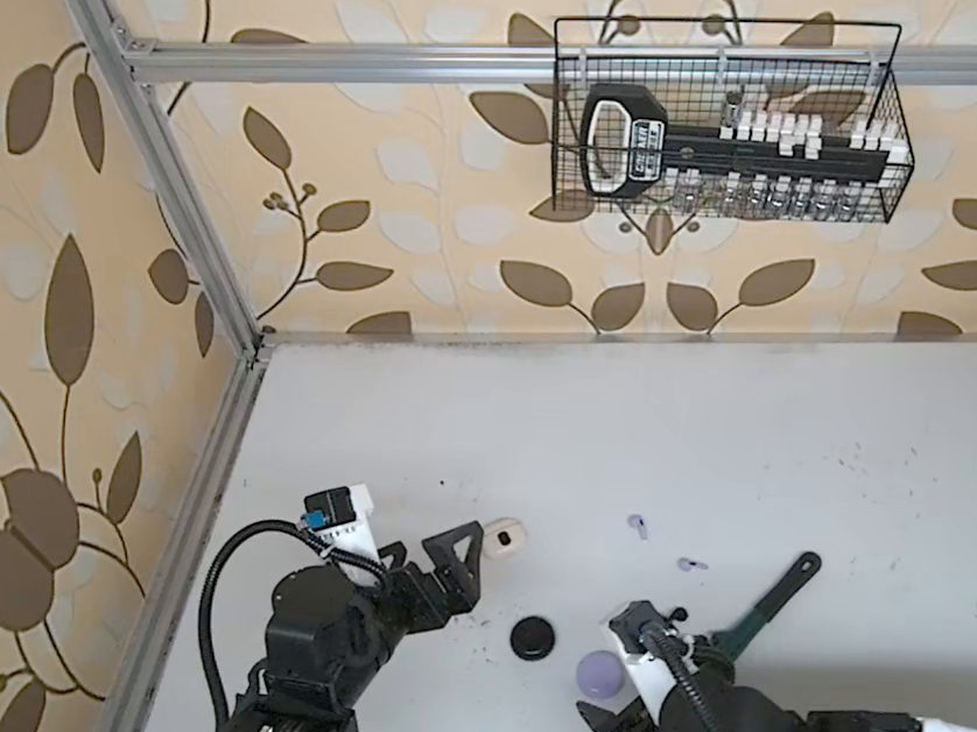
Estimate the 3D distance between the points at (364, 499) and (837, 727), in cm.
41.0
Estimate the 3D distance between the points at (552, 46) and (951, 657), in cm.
77.9
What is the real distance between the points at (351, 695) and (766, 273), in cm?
78.6
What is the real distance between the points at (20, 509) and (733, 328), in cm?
89.0
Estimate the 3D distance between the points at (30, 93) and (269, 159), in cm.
26.7
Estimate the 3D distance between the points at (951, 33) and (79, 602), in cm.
109.7
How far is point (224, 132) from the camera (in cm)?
102.4
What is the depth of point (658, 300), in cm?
121.3
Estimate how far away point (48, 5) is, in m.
0.867
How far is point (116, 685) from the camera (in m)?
0.955
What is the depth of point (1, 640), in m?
0.781
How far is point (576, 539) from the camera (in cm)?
102.3
